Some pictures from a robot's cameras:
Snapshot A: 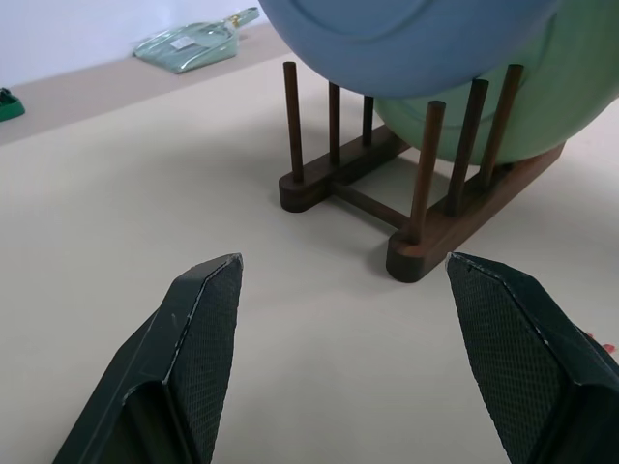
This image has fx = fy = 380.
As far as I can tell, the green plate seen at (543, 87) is 203 millimetres from the camera.
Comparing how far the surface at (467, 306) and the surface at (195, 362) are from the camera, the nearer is the surface at (195, 362).
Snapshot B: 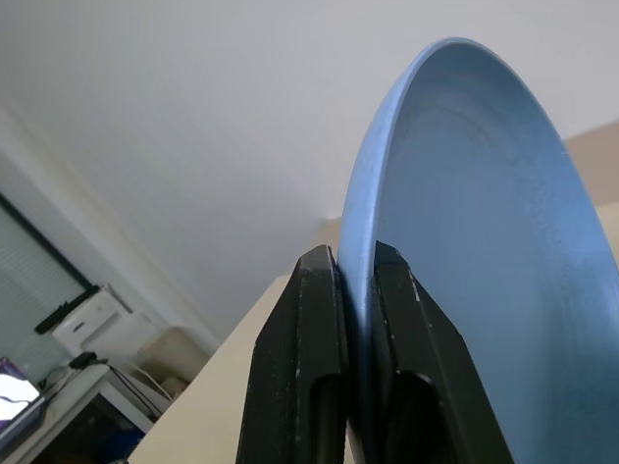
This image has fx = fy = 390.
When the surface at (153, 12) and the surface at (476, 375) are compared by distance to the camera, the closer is the surface at (476, 375).
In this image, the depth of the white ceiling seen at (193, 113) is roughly 878 millimetres.
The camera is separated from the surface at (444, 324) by 66 millimetres.
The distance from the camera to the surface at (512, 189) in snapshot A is 261 millimetres.
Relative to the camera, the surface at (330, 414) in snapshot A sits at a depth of 133 millimetres.
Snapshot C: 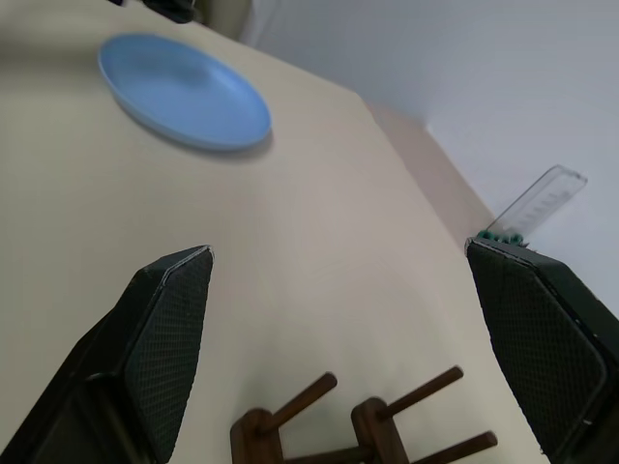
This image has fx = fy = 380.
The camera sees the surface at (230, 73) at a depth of 487 millimetres.
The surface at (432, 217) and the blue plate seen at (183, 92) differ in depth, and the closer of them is the blue plate seen at (183, 92).
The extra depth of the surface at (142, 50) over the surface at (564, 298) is 359 millimetres.
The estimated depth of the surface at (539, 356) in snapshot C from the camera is 71 millimetres.
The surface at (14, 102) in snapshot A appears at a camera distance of 414 millimetres.
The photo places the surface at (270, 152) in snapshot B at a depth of 850 millimetres.
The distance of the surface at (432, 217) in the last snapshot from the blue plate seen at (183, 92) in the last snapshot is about 381 millimetres.
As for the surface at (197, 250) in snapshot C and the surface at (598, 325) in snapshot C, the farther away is the surface at (197, 250) in snapshot C.
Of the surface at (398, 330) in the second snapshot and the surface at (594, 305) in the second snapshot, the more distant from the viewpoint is the surface at (594, 305) in the second snapshot.
